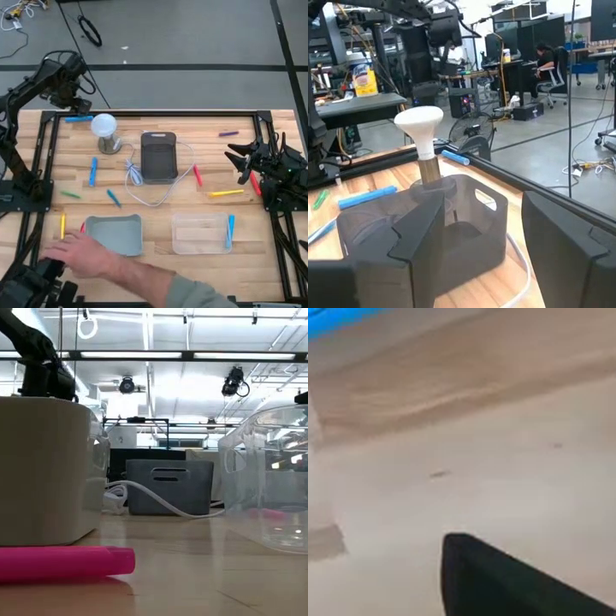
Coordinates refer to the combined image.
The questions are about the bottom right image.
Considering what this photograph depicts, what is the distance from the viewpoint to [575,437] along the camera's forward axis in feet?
0.80

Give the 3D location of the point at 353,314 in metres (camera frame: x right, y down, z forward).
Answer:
(-0.036, -0.048, 0.211)

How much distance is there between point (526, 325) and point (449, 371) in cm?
2.9

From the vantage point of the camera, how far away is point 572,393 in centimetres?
23.8

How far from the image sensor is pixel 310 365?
0.23 meters

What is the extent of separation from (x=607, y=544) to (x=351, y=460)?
0.318ft

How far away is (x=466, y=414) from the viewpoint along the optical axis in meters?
0.24

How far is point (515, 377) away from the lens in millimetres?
235

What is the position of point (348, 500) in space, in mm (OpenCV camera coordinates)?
(-43, 15, 244)

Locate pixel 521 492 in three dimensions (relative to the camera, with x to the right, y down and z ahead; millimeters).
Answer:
(20, 11, 247)

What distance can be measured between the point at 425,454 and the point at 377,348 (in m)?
0.04

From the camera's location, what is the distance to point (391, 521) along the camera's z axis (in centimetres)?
24.7

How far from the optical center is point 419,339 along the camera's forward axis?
228mm

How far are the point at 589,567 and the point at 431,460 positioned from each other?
7.0 cm

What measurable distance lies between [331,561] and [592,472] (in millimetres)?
101

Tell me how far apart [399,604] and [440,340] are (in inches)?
4.07

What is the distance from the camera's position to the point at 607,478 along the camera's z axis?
0.813ft

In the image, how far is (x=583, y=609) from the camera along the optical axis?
0.273 feet
